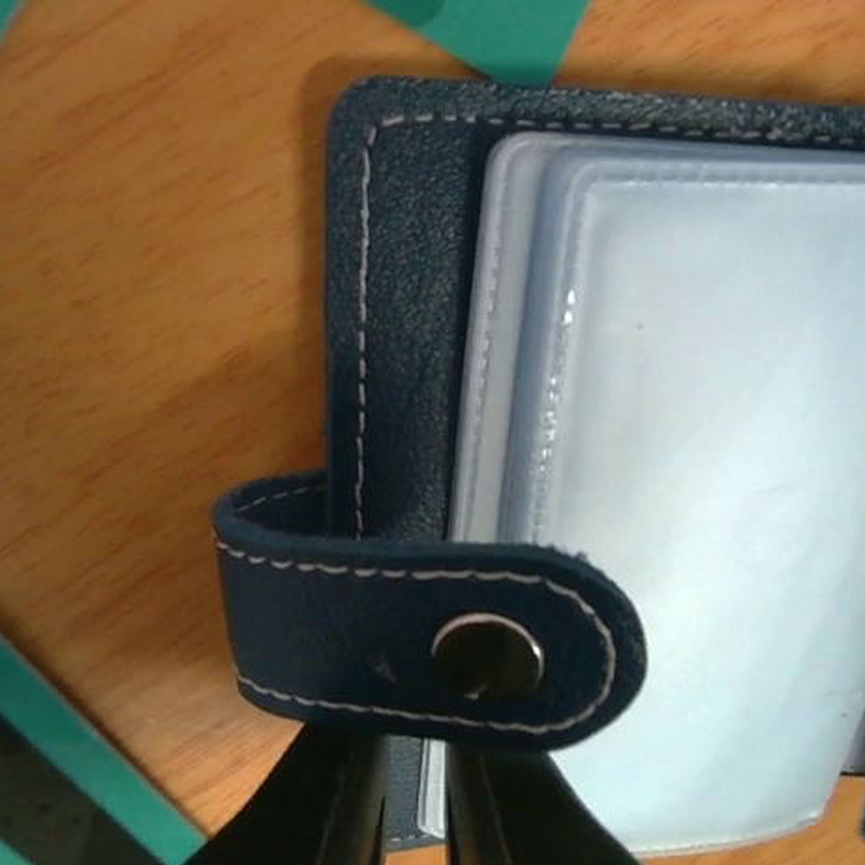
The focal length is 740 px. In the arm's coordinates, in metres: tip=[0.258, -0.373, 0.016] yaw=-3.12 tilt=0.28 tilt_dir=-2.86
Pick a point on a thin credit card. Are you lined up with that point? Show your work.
Thin credit card: at (516, 42)
Going straight down, the gripper lands at: (417, 705)
Error right in the picture ≈ 0.011 m
Error up in the picture ≈ 0.077 m
Picture right, in the arm's axes = (cos(yaw), sin(yaw)) = (cos(-3.12), sin(-3.12)) = (-1.000, -0.022)
Picture up, in the arm's axes = (-sin(yaw), cos(yaw)) = (0.022, -1.000)
Move = error right · picture right + error up · picture up = 0.011 · (-1.000, -0.022) + 0.077 · (0.022, -1.000) = (-0.009, -0.077) m
Goal = tip + move = (0.258, -0.373) + (-0.009, -0.077) = (0.249, -0.450) m
Distance to move = √((-0.009)² + (-0.077)²) = 0.078 m
Lined up (within 0.02 m)? 0.078 ≥ 0.02, so no
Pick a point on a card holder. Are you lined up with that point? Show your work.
Card holder: at (333, 629)
Going straight down, the gripper lands at: (417, 705)
Error right in the picture ≈ -0.012 m
Error up in the picture ≈ 0.026 m
Picture right, in the arm's axes = (cos(yaw), sin(yaw)) = (cos(-3.12), sin(-3.12)) = (-1.000, -0.022)
Picture up, in the arm's axes = (-sin(yaw), cos(yaw)) = (0.022, -1.000)
Move = error right · picture right + error up · picture up = -0.012 · (-1.000, -0.022) + 0.026 · (0.022, -1.000) = (0.013, -0.026) m
Goal = tip + move = (0.258, -0.373) + (0.013, -0.026) = (0.271, -0.399) m
Distance to move = √(0.013² + (-0.026)²) = 0.029 m
Lined up (within 0.02 m)? 0.029 ≥ 0.02, so no
